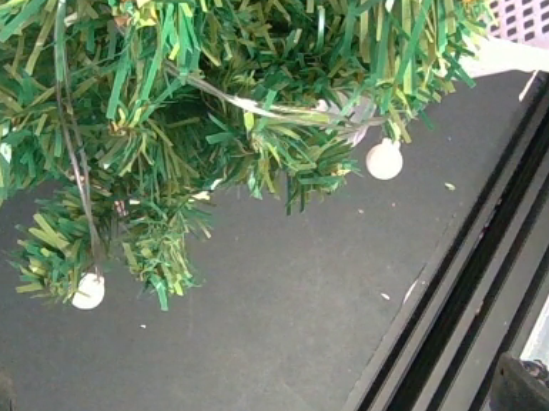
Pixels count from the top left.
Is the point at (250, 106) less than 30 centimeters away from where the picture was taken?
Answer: Yes.
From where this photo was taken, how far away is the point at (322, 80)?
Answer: 18.5 centimeters.
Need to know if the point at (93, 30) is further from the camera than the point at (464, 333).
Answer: No.
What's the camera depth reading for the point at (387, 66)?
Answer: 13.3 centimeters.
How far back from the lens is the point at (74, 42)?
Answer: 14.0 centimeters.
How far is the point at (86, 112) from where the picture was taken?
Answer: 16.0 centimeters.
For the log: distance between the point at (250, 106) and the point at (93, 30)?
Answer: 4.2 centimeters.
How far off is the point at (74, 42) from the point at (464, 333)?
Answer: 36.7 centimeters.
